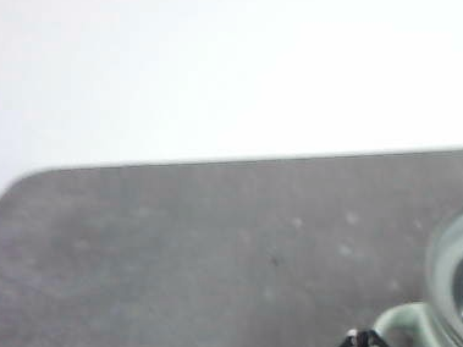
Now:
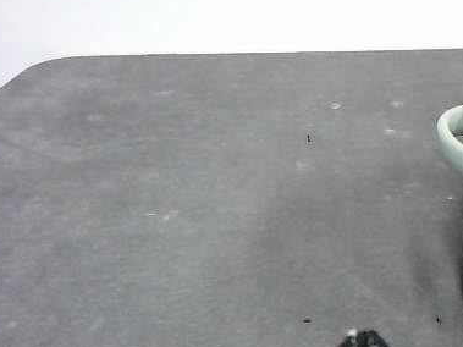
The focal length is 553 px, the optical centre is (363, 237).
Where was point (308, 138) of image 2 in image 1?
[274, 262]
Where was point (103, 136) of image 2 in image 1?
[90, 266]
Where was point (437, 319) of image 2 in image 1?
out of view
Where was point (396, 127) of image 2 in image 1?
[351, 246]
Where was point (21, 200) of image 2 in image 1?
[23, 344]
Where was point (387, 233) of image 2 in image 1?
out of view
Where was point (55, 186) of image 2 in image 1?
[52, 326]
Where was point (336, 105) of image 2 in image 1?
[298, 221]
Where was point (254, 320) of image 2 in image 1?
out of view
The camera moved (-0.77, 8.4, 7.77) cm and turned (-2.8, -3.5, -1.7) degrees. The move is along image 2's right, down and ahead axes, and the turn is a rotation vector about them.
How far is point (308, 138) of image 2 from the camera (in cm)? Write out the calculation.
Same point in image 1: (274, 262)
Lens distortion: small
Corrected for the turn = (274, 262) rotated by (2.8, 3.5, 1.7) degrees = (308, 233)
Parallax in y = 233 - 138 = 95 px
Pixels from centre = 233 - 237 = -4 px
Depth = (focal length · move down - pixels from centre · move ahead) / parallax = (553 · 8.4 - (-4) · 7.77) / 95 = (4645.2 - (-31.08)) / 95 = 4676.28 / 95 = 49.2 cm
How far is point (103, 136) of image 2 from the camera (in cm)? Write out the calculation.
Same point in image 1: (90, 266)
Lens distortion: small
Corrected for the turn = (90, 266) rotated by (2.8, 3.5, 1.7) degrees = (131, 231)
Parallax in y = 231 - 136 = 95 px
Pixels from centre = 231 - 237 = -6 px
Depth = (focal length · move down - pixels from centre · move ahead) / parallax = (553 · 8.4 - (-6) · 7.77) / 95 = (4645.2 - (-46.62)) / 95 = 4691.82 / 95 = 49.4 cm
